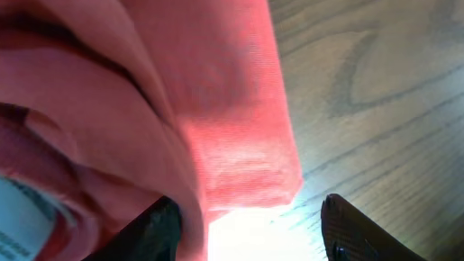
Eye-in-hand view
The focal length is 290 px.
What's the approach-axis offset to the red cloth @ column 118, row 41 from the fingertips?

4.3 cm along the approach axis.

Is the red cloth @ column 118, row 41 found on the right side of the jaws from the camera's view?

no

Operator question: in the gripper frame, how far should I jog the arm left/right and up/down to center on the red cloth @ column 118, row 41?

Move the gripper 5.2 cm to the left and 4.5 cm up.

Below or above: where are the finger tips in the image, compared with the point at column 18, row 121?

The finger tips appear below the point at column 18, row 121 in the image.

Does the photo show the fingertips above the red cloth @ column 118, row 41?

No.

